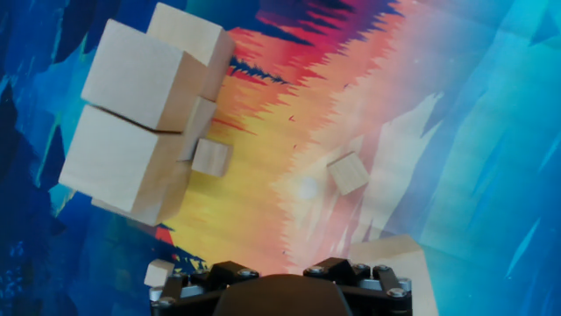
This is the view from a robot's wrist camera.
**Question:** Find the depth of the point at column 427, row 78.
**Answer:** 14.9 inches

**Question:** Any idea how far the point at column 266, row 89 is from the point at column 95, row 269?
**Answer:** 10.2 inches

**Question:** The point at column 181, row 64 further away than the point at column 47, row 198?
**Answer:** no

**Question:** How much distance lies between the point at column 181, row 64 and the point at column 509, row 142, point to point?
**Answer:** 12.1 inches

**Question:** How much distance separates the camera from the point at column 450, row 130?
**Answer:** 15.0 inches

